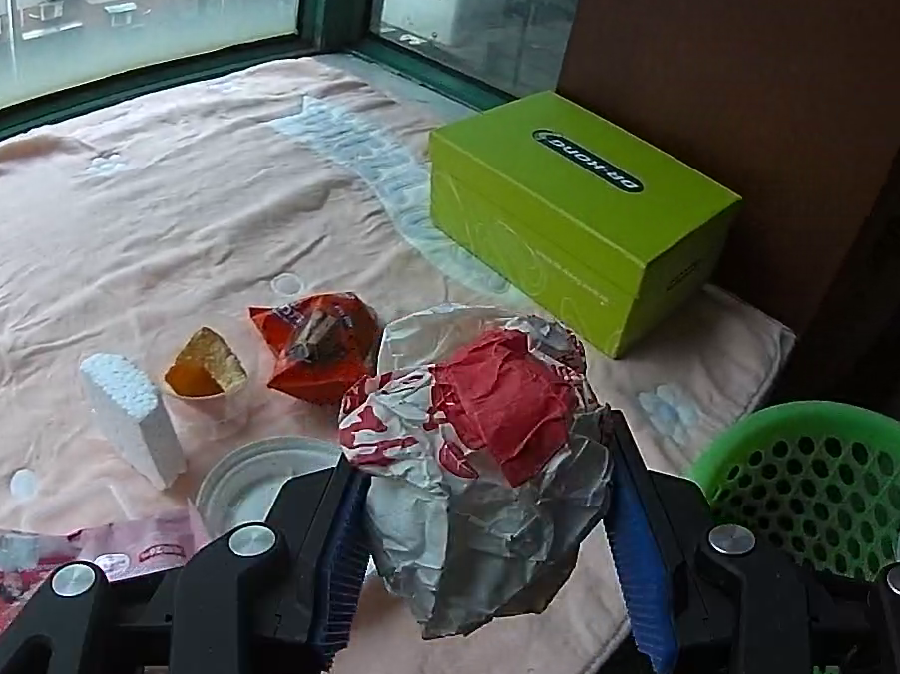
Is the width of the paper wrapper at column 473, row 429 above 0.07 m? no
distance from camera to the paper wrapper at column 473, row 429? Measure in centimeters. Somewhere near 9.1 cm.
